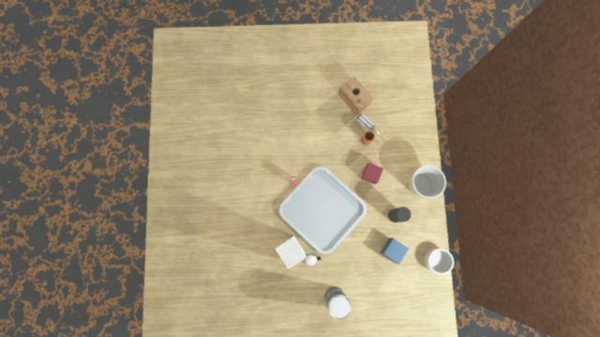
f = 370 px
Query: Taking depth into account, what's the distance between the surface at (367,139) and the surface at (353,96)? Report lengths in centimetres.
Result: 12.3
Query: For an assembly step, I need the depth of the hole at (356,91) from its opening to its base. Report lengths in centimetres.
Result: 3.2
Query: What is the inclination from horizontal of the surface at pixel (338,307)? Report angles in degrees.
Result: 0
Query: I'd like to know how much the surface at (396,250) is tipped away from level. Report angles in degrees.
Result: 0
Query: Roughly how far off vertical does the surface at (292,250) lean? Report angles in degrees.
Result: 90
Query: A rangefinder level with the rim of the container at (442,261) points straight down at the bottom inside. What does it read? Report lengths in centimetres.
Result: 3.4
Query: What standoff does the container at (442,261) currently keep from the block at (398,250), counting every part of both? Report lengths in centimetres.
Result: 5.8
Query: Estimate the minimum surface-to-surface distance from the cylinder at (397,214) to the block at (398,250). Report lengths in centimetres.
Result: 4.2
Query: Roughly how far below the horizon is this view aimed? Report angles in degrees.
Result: 80
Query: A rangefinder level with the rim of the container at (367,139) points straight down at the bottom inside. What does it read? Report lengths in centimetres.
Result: 4.6
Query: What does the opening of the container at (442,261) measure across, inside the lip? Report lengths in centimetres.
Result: 5.8
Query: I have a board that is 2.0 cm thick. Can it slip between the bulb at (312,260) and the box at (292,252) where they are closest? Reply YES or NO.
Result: NO
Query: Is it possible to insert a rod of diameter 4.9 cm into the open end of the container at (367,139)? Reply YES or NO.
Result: NO
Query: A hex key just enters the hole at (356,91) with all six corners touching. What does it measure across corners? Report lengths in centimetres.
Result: 2.1
